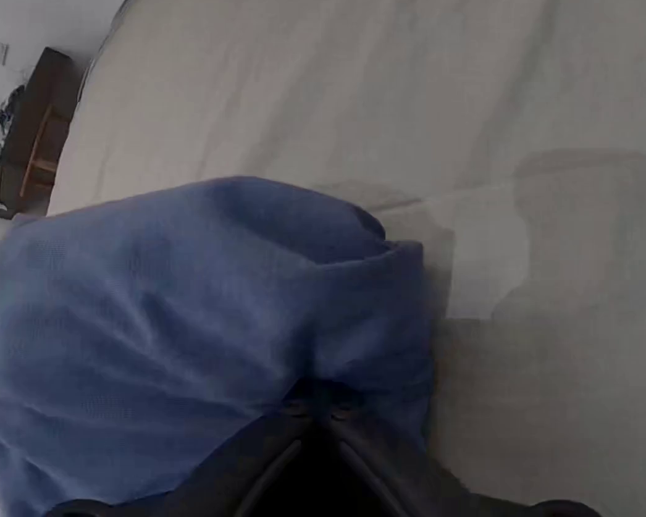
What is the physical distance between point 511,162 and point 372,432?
0.271ft

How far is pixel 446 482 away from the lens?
0.06 meters

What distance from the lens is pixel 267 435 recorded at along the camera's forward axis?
79 mm

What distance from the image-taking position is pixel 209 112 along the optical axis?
0.21m

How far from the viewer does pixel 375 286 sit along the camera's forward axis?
0.319 feet

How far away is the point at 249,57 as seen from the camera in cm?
19.7

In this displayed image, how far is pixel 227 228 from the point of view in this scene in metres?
0.10

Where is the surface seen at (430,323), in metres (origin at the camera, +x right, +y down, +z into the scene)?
(0.033, 0.020, 0.103)

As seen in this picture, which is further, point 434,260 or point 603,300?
point 434,260

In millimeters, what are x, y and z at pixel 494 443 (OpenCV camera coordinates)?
(49, 54, 85)

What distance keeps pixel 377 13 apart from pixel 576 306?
0.14m

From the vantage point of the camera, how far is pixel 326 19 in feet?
0.51

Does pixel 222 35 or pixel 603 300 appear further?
pixel 222 35

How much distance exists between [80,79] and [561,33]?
198.0 centimetres

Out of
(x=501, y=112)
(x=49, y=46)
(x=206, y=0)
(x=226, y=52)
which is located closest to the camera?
(x=501, y=112)

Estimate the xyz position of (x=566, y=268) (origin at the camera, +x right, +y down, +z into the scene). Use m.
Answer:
(0.063, 0.003, 0.078)

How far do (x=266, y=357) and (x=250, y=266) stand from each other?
0.086 feet

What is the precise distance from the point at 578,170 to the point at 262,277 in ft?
0.30

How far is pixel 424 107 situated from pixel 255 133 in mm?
94

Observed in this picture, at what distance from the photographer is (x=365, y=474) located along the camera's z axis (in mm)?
66

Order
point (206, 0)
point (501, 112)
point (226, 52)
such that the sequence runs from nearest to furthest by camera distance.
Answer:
1. point (501, 112)
2. point (226, 52)
3. point (206, 0)

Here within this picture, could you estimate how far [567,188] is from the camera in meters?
0.08

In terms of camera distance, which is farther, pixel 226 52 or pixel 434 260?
pixel 226 52
